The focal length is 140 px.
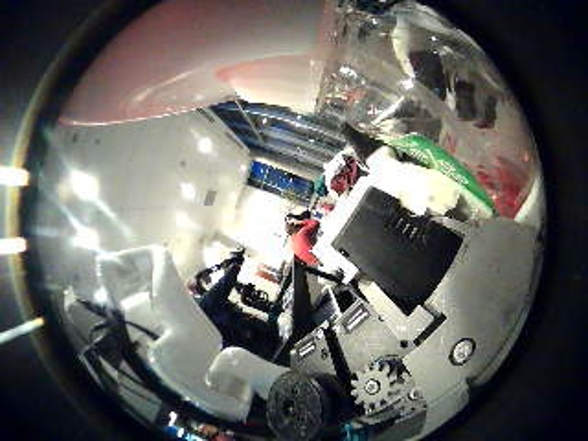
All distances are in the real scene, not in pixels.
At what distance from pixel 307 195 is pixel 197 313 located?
671.3 cm

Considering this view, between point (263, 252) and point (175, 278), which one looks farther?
point (263, 252)

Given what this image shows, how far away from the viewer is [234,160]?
5.239 m

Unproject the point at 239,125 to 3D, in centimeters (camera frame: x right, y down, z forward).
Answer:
(-191.0, -333.1, 428.6)

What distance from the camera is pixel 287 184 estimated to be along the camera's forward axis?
684.9 centimetres

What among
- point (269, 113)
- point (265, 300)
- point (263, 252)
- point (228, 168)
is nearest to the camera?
point (265, 300)

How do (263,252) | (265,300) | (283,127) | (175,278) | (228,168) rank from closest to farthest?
(175,278), (265,300), (283,127), (228,168), (263,252)

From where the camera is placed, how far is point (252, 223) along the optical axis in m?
6.397

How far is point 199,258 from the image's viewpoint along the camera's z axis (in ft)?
15.378

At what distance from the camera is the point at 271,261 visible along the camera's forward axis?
6.128m

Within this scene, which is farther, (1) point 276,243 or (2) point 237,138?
(1) point 276,243

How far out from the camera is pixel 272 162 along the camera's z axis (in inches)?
235.11

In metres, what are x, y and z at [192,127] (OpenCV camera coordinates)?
(-2.717, -2.438, 2.801)

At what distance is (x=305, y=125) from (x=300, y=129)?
965 mm

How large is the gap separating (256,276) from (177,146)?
5804mm

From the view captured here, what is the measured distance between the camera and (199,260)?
15.389ft

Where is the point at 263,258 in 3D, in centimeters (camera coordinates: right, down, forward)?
(-131.6, 184.2, 614.7)

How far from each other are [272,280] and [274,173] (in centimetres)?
518.8

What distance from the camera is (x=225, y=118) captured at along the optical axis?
13.066ft

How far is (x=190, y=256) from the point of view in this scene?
13.670ft

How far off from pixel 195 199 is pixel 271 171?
13.320 feet

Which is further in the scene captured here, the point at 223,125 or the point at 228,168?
the point at 228,168

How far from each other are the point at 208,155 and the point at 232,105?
1.713 m
